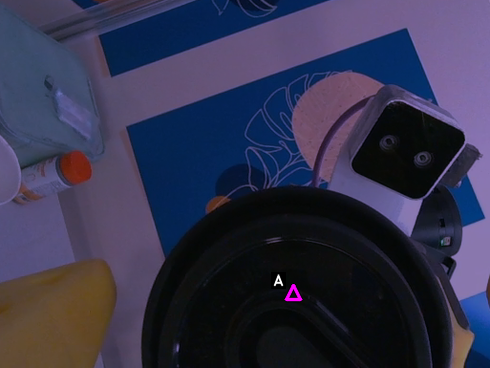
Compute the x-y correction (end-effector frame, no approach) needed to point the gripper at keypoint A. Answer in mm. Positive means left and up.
(+2, -6)
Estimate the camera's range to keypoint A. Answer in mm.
97
